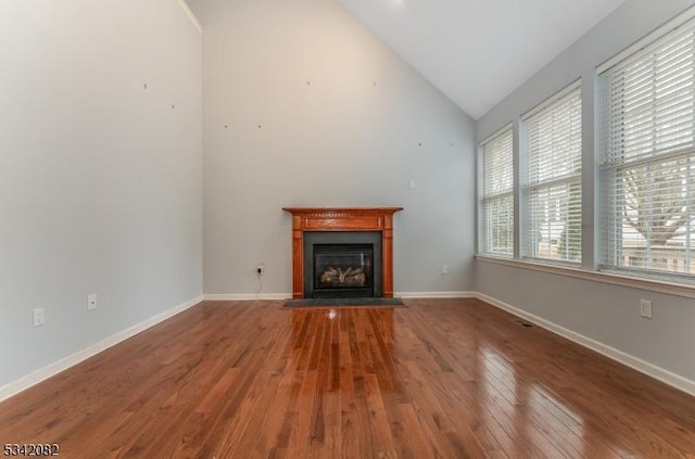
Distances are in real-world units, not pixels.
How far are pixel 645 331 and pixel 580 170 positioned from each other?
53.7 inches

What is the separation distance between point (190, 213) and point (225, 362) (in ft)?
8.49

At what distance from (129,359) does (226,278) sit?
92.1 inches

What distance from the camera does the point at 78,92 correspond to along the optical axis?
8.29 ft

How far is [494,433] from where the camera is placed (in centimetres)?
157

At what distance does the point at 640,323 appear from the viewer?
7.57 ft

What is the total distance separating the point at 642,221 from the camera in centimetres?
239

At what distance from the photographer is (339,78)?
4.97 metres

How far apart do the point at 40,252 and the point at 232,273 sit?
8.97 feet

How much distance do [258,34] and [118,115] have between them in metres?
2.72

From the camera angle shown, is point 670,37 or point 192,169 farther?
point 192,169

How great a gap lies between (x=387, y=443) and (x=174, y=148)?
3857mm

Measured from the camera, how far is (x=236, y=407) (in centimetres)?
181

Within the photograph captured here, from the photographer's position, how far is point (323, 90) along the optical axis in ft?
16.3

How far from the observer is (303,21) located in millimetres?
4945

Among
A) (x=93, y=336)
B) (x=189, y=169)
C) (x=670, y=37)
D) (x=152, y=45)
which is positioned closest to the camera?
(x=670, y=37)

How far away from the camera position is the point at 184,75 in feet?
14.2

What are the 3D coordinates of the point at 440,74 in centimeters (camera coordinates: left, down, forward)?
(-124, -208, 464)

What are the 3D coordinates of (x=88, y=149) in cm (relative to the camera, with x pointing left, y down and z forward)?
(196, -61, 262)

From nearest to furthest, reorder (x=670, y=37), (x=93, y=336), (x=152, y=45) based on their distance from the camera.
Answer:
(x=670, y=37)
(x=93, y=336)
(x=152, y=45)

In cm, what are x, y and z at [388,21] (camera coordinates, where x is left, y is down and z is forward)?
(-52, -265, 441)

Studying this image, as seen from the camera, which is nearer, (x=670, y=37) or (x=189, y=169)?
(x=670, y=37)

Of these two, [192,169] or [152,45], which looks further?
[192,169]
